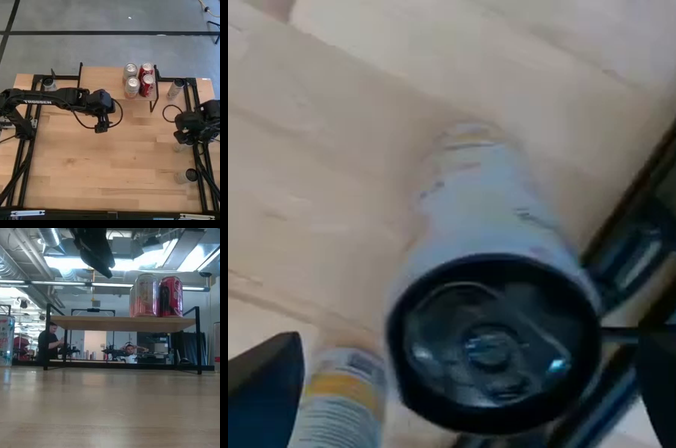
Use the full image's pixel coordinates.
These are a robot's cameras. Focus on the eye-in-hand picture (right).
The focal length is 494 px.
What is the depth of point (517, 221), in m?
0.123
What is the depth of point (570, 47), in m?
0.228
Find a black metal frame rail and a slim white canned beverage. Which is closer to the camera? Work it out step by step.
Black metal frame rail: at (585, 426), depth ≈ 30.0 cm
Slim white canned beverage: at (487, 306), depth ≈ 11.2 cm
Comparison: 11.2 < 30.0
Closer to the camera: slim white canned beverage
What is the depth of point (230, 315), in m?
0.306
